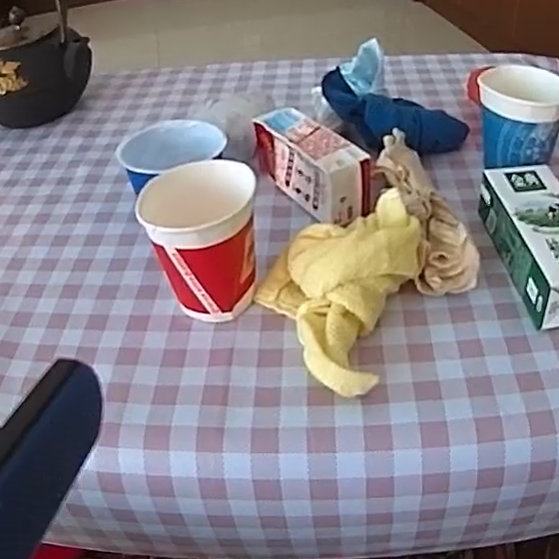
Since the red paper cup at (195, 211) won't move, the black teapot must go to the right in the image to meet it.
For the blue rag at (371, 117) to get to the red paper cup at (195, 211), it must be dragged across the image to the left.
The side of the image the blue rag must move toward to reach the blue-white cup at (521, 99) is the right.
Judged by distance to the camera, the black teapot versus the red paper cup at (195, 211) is farther.
